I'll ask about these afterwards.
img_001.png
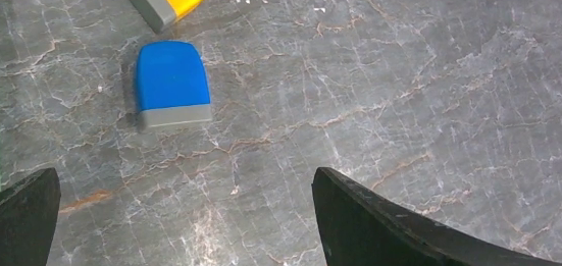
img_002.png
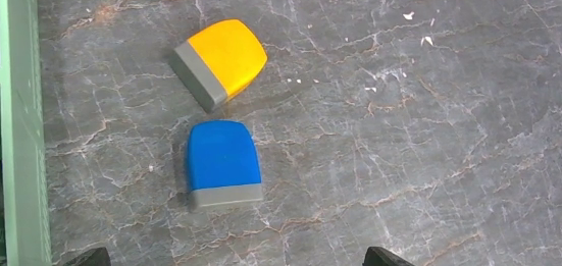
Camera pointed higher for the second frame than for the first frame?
yes

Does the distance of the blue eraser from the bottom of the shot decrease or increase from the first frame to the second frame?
decrease

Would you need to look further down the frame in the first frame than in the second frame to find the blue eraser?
no

